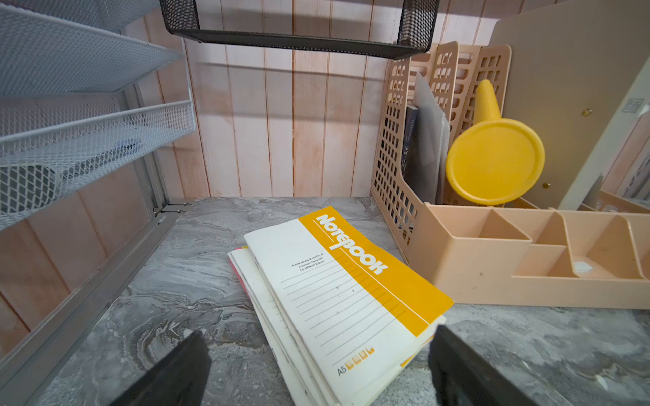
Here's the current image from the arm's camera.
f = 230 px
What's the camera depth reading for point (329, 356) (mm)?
178
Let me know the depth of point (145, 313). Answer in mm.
246
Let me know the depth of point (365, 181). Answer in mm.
529
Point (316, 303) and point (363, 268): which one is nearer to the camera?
point (316, 303)
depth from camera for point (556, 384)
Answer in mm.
202
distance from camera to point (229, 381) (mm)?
194
